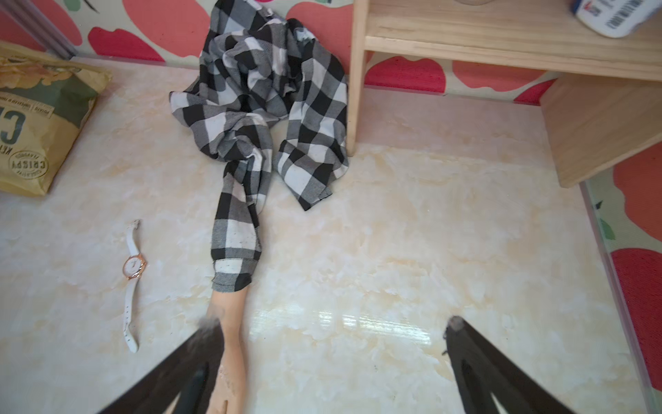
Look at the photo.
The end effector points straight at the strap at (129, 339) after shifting 28 cm left and 22 cm down.
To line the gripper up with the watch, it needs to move 31 cm left.
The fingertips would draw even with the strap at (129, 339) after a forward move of 15 cm.
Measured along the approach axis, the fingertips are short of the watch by 22 cm.
